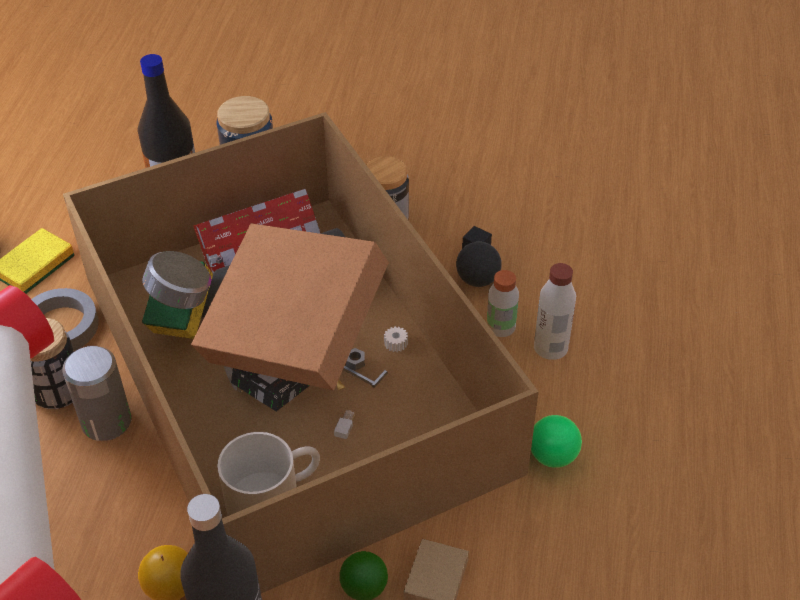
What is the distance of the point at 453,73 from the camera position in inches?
81.35

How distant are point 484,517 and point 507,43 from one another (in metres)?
1.03

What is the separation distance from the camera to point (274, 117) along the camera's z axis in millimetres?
1981

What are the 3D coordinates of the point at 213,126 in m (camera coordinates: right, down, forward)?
(-0.319, -0.297, 1.964)

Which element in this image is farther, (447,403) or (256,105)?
(256,105)

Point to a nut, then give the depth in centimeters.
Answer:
[357,363], 157.5 centimeters

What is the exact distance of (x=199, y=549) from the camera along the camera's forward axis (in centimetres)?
111.7

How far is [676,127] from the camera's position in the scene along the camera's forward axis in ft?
6.42

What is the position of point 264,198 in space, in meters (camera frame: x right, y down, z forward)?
(-0.208, -0.156, 1.762)

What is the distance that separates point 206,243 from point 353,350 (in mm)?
273

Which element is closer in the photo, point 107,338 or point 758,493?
point 758,493

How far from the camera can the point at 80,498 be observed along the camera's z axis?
1449mm

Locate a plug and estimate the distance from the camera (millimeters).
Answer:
(344, 425), 1509 millimeters

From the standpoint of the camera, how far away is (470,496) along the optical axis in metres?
1.44

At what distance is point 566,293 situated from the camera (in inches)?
59.80

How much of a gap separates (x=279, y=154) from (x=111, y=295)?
0.38 m

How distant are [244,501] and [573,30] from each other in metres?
1.20

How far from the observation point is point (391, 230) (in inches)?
63.18

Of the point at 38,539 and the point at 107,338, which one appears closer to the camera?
the point at 38,539
